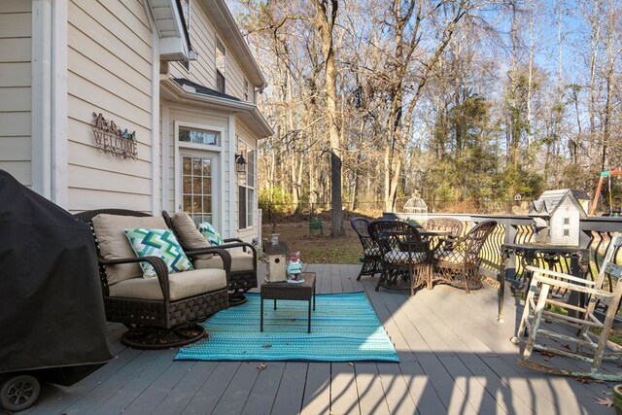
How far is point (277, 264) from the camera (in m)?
3.191
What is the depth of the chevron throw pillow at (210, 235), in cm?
419.9
